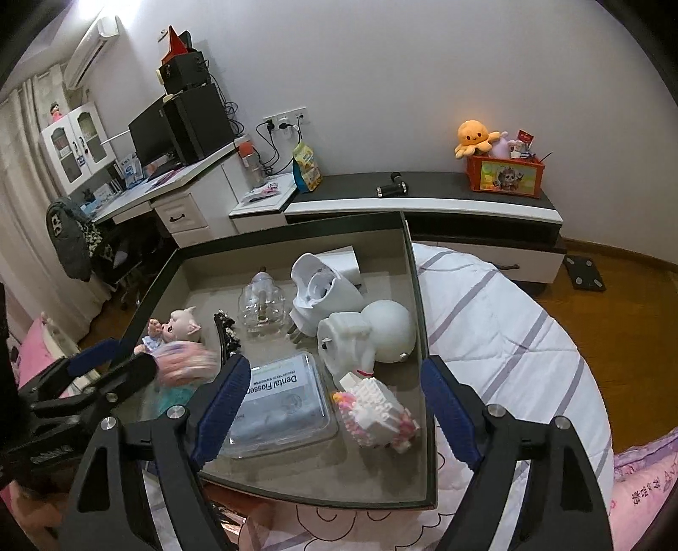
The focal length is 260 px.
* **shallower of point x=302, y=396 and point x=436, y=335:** point x=302, y=396
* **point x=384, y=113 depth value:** 963 mm
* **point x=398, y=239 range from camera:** 245 mm
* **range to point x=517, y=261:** 881 mm
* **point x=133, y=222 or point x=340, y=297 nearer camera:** point x=340, y=297
